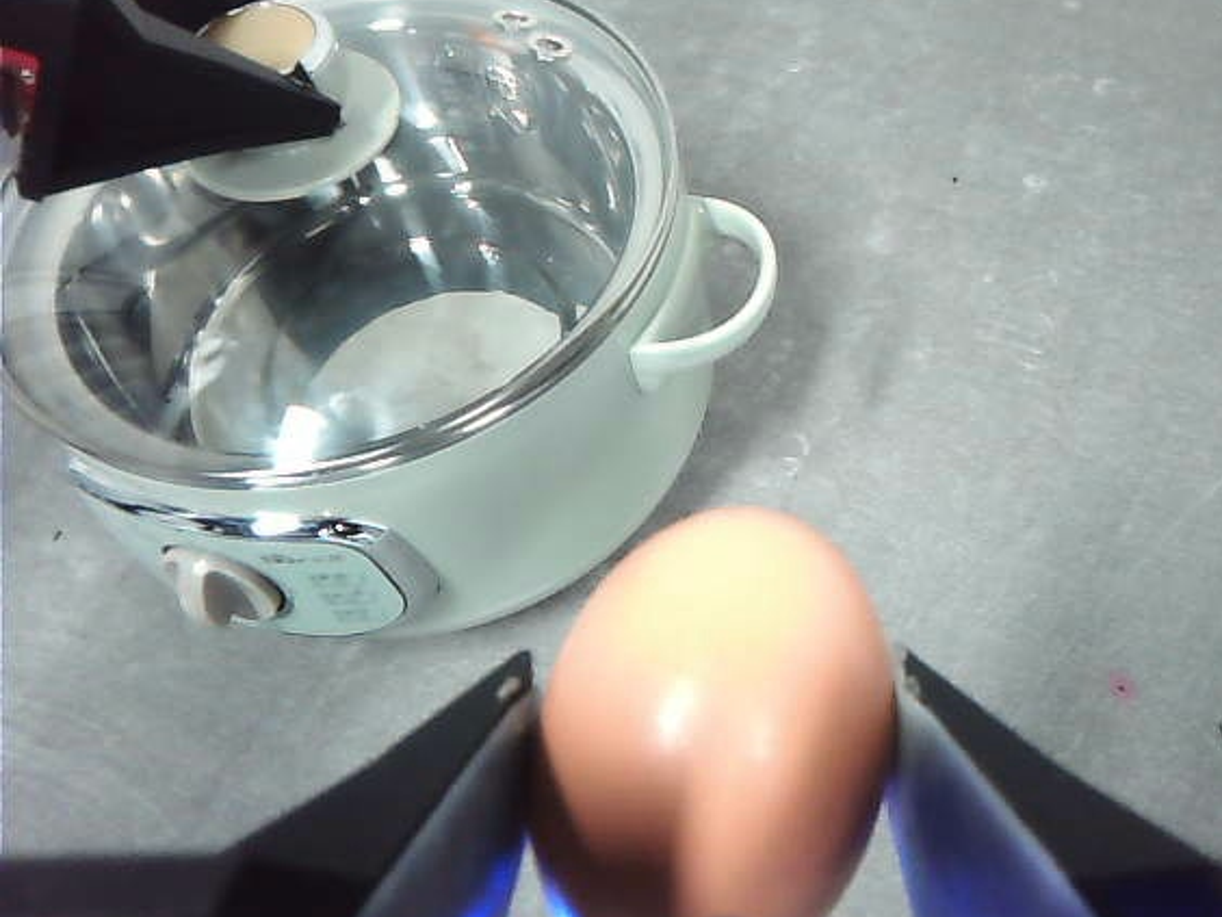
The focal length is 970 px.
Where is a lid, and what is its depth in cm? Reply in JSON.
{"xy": [458, 211], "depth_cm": 44.3}
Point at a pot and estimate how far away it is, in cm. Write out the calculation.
Pixel: (501, 493)
Edge pixels: (129, 545), (658, 83)
Apparent span = √((658 − 129)² + (545 − 83)²) = 702 px
Actual span ≈ 24.1 cm
Depth = focal length × actual span / apparent span = 970 × 24.1 / 702 = 33.3 cm
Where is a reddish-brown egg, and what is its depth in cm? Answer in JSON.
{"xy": [716, 709], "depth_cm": 9.9}
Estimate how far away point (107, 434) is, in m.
0.300
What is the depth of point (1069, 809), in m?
0.090
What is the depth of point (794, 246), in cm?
50.3
